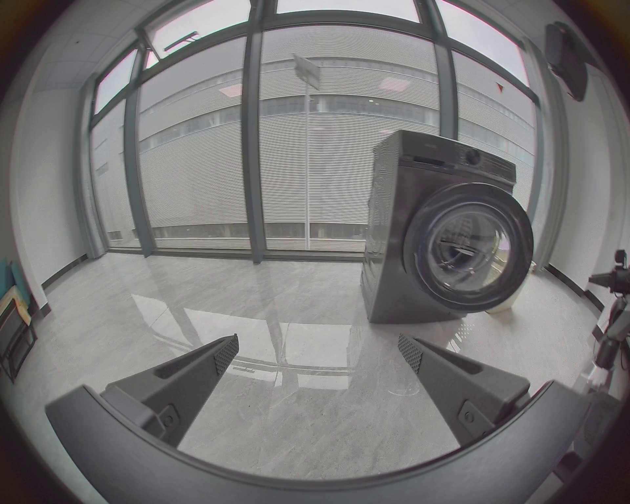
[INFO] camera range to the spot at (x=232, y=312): 0.853m
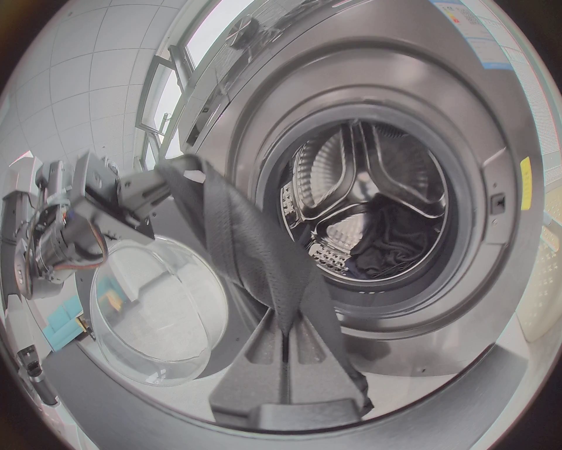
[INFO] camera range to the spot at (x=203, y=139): 0.263m
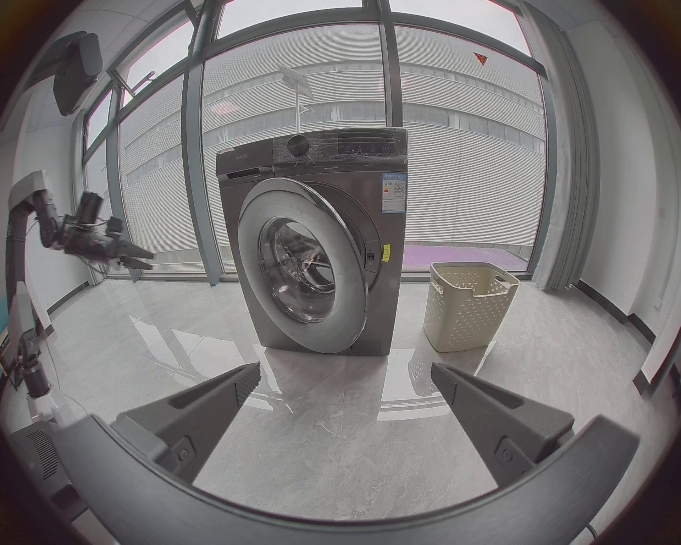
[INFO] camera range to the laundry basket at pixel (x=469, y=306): 0.611m
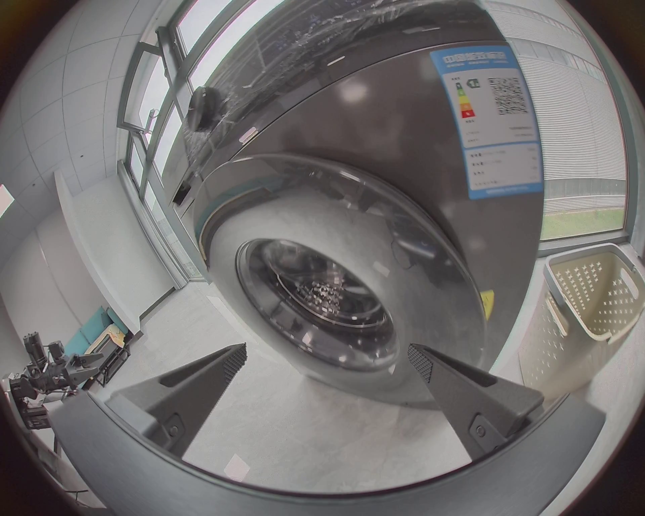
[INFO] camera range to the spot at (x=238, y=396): 0.623m
